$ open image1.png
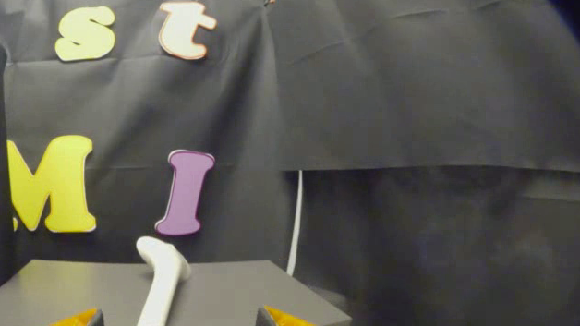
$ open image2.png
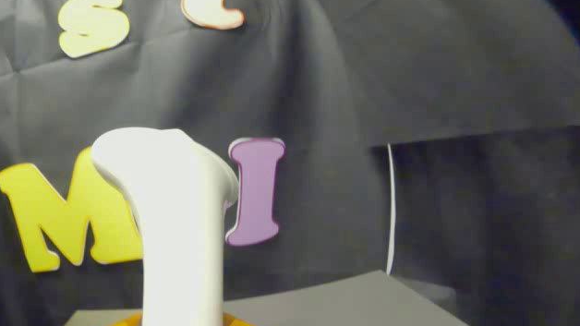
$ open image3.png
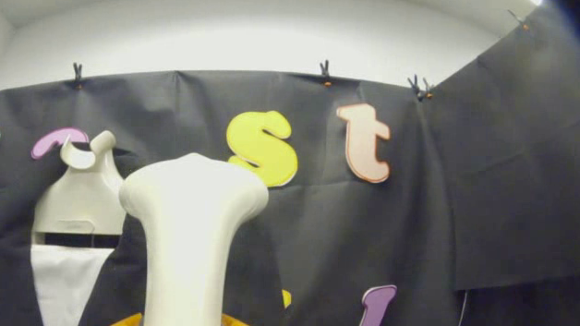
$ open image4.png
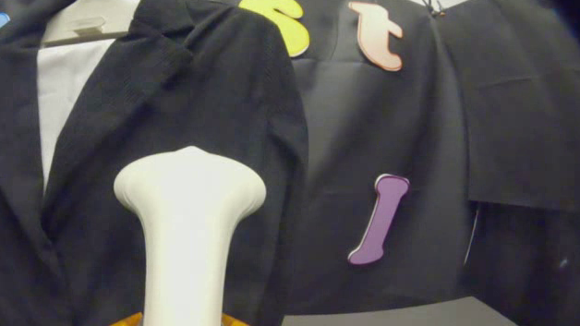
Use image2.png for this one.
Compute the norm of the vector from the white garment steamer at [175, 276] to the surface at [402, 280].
79.2 cm
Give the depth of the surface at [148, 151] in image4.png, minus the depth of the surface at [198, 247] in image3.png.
10.5 cm
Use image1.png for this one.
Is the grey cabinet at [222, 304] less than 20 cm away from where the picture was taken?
no
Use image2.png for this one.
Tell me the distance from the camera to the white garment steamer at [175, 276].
10.5 cm
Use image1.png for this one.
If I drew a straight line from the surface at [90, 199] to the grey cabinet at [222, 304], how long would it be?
55.7 cm
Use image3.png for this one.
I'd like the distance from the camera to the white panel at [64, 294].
18.5 cm
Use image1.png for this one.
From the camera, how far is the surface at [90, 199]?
67.6 cm
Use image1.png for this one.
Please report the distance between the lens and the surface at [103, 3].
72.2 cm
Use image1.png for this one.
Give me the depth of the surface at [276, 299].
41.8 cm
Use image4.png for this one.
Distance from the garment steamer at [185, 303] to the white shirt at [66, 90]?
23.9 cm
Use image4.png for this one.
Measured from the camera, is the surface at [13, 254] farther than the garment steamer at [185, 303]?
yes
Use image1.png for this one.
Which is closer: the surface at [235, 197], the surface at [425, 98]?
the surface at [425, 98]
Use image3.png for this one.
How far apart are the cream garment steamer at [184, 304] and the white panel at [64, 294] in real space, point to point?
19.2 cm
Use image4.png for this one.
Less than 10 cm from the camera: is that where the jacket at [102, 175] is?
no
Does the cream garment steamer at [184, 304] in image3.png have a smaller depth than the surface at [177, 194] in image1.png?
yes
